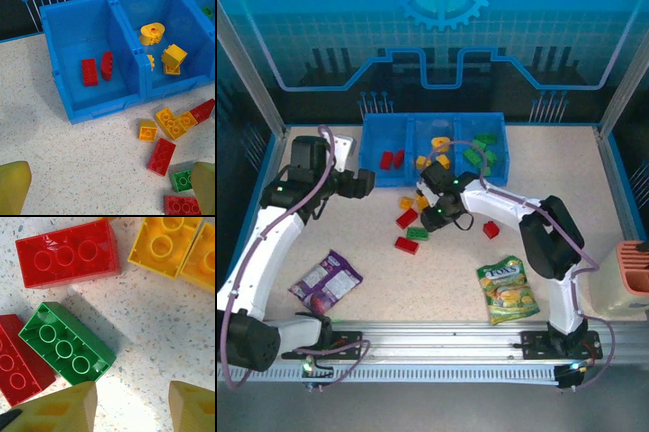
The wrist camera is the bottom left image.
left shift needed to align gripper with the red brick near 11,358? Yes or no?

Yes

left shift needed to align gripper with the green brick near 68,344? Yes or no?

Yes

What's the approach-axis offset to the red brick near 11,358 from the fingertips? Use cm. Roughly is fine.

~4 cm

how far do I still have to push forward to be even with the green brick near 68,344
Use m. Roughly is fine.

~0.04 m

